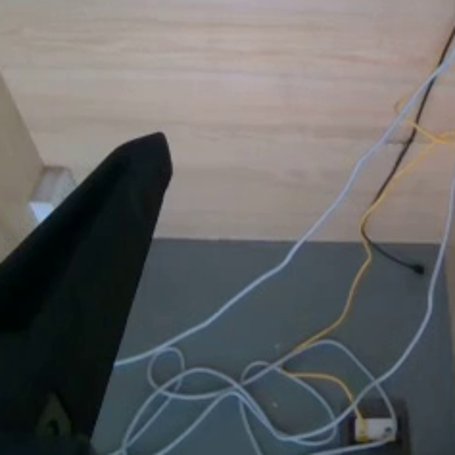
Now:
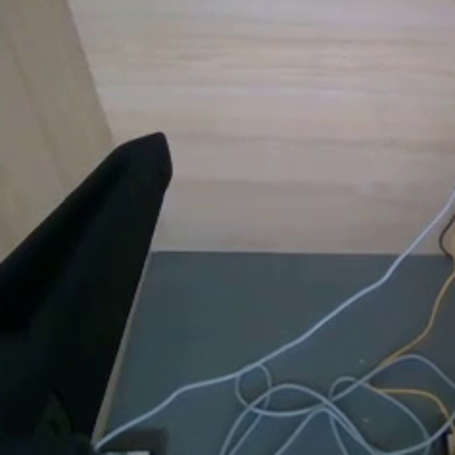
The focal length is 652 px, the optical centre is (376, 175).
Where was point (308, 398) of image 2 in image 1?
[218, 381]
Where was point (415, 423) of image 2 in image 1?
[324, 407]
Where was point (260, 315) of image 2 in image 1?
[179, 299]
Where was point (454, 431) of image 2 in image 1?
[358, 415]
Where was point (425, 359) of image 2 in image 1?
[340, 345]
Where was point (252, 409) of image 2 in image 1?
[162, 392]
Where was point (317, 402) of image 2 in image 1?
[227, 385]
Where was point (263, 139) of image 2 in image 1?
[173, 123]
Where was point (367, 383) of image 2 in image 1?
[280, 367]
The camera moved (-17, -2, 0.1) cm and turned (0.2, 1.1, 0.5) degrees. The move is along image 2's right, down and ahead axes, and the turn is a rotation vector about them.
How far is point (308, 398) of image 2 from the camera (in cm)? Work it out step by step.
Match in image 1: (218, 381)
Lens distortion: small
Corrected for the turn = (218, 381) rotated by (-0.2, -1.1, -0.5) degrees = (206, 386)
Disparity in x = 206 - 308 = -102 px
Pixels from centre = 206 - 376 = -170 px
Depth = (focal length * move right - pixels from centre * move ahead) / disparity = (652 * (-17) - (-170) * 0.1) / (-102) = (-11084 - (-17)) / (-102) = -11067 / (-102) = 108.5 cm
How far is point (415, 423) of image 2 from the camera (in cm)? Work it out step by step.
Match in image 1: (324, 407)
Lens distortion: small
Corrected for the turn = (324, 407) rotated by (-0.2, -1.1, -0.5) degrees = (313, 410)
Disparity in x = 313 - 415 = -102 px
Pixels from centre = 313 - 376 = -63 px
Depth = (focal length * move right - pixels from centre * move ahead) / disparity = (652 * (-17) - (-63) * 0.1) / (-102) = (-11084 - (-6.3)) / (-102) = -11077.7 / (-102) = 108.6 cm
